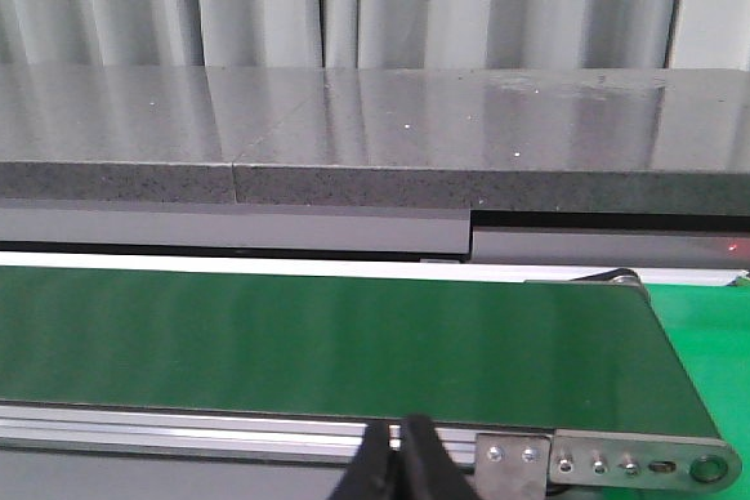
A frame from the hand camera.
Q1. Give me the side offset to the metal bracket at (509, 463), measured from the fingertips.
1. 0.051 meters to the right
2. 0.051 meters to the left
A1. 1.

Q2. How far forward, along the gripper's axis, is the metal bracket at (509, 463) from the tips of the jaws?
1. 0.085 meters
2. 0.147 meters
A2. 2.

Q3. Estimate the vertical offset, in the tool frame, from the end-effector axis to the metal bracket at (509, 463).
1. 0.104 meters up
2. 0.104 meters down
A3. 2.

